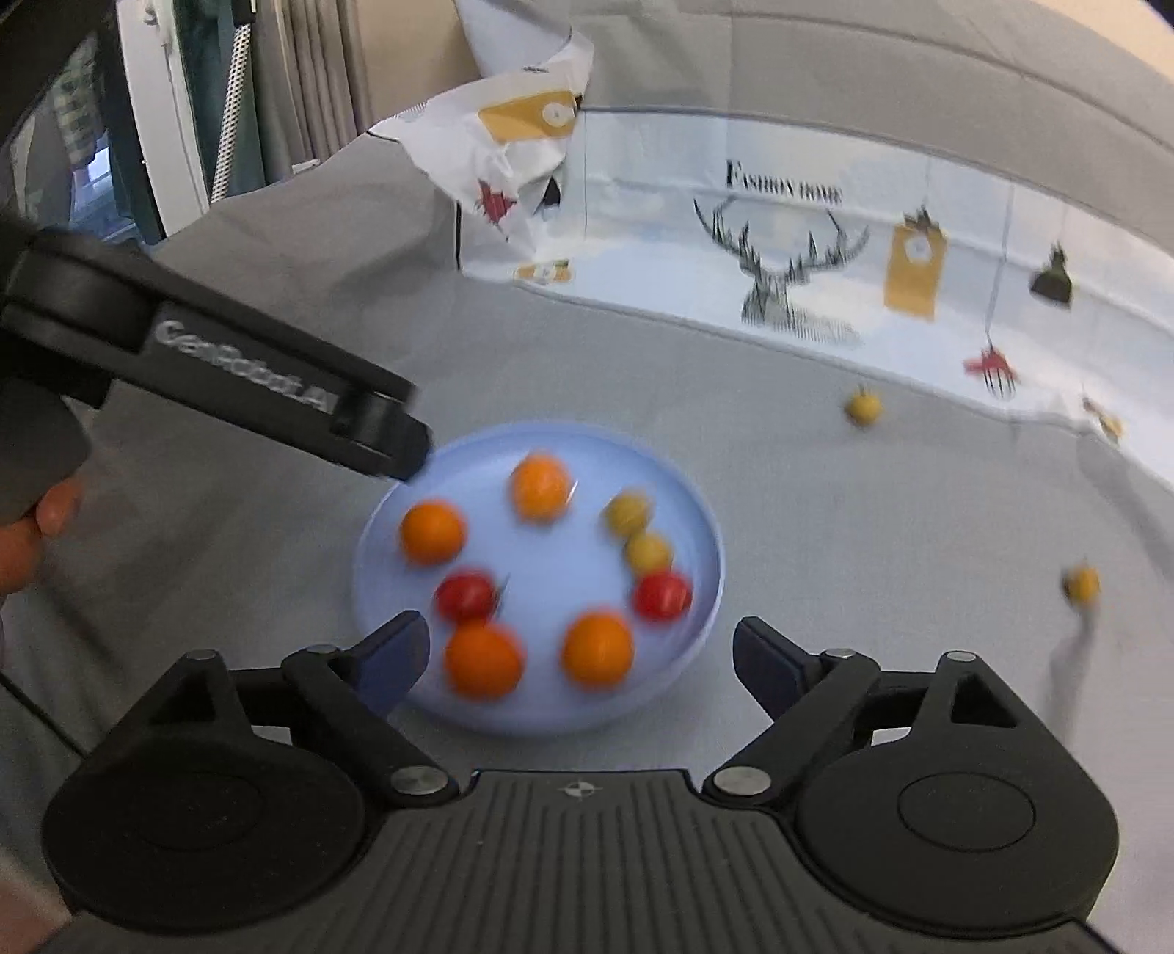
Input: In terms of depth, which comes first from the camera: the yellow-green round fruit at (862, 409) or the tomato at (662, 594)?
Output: tomato
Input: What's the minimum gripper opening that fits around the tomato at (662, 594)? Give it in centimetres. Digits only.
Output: 2.9
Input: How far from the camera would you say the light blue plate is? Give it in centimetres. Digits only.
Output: 29.9
